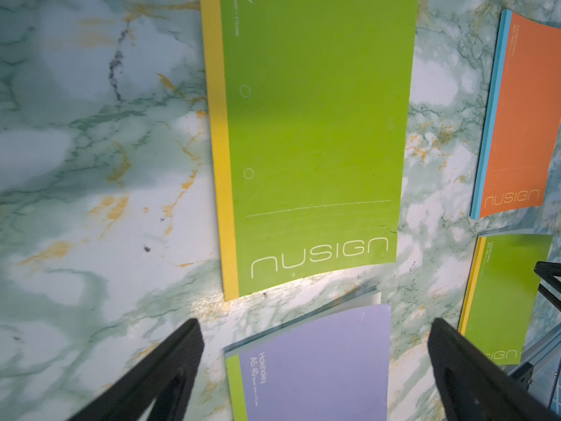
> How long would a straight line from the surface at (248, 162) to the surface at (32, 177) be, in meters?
0.102 m
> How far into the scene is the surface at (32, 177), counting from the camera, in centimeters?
12.8 cm
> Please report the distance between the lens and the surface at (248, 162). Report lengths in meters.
0.156 m
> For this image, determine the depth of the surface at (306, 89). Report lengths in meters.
0.156 m
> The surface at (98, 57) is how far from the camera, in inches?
4.9 in
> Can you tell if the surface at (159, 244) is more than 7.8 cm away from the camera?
Yes
